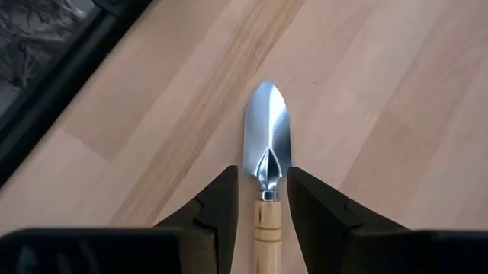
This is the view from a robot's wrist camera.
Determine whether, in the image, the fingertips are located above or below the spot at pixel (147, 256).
Above.
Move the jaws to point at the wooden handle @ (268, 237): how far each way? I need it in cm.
right 0, then down 5
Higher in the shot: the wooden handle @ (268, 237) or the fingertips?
The fingertips.
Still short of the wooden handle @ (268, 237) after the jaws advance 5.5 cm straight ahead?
No.
